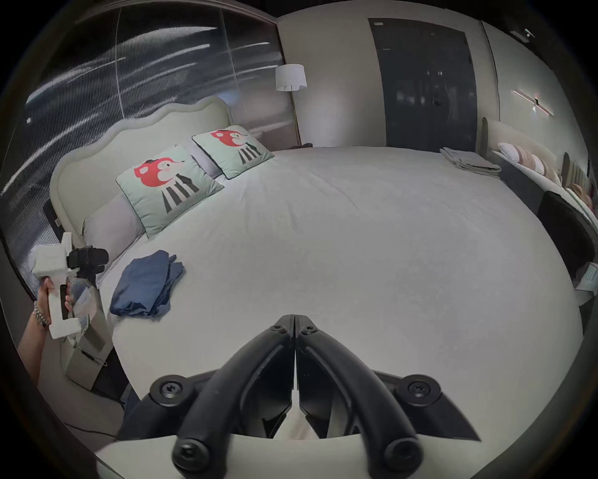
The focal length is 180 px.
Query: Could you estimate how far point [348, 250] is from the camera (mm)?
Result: It's roughly 324 millimetres from the lens.
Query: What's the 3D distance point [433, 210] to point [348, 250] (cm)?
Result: It comes to 27.5 centimetres.
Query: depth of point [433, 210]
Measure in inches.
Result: Its depth is about 14.5 inches.
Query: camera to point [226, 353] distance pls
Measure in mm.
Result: Its depth is about 205 millimetres.
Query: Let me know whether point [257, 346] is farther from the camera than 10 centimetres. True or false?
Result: false
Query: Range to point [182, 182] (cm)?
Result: Depth: 64.2 centimetres.
